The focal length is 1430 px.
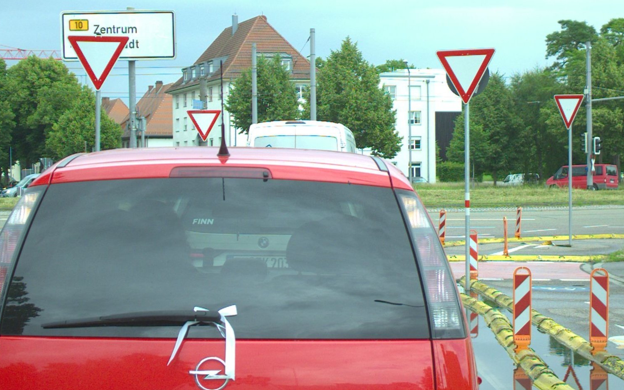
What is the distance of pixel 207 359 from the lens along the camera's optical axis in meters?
3.93

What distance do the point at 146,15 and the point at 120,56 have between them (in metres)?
4.30

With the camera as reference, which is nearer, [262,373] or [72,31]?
[262,373]

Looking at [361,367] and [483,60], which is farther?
[483,60]

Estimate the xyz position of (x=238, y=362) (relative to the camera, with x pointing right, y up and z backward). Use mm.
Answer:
(-203, -462, -3961)

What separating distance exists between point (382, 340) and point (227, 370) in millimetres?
444

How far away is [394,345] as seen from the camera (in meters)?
3.98

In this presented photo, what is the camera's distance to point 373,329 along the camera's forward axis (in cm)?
397

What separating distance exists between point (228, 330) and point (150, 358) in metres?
0.23

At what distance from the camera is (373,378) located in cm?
397

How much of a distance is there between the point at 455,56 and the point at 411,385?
15557mm

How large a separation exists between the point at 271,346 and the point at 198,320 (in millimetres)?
223

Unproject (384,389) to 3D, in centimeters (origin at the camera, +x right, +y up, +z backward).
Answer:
(20, -54, -395)

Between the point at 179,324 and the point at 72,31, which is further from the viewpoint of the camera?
the point at 72,31

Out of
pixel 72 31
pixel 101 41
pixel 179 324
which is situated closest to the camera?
pixel 179 324

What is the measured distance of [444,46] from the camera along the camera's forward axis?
19.2m

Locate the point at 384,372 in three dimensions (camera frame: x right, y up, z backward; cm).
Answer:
(20, -49, -397)

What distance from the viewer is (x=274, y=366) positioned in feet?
12.8

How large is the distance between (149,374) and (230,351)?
243 mm

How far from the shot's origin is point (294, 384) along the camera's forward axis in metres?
3.94

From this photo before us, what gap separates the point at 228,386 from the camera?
3.88 m

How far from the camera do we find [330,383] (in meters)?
3.94

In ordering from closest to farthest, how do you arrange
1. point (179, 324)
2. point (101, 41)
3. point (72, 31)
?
1. point (179, 324)
2. point (101, 41)
3. point (72, 31)
